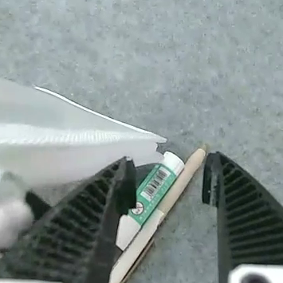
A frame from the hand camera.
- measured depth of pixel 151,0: 34.1 cm
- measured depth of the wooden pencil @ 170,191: 28.5 cm
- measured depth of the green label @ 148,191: 28.0 cm
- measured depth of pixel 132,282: 27.0 cm
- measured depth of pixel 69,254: 9.2 cm
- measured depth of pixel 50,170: 26.1 cm
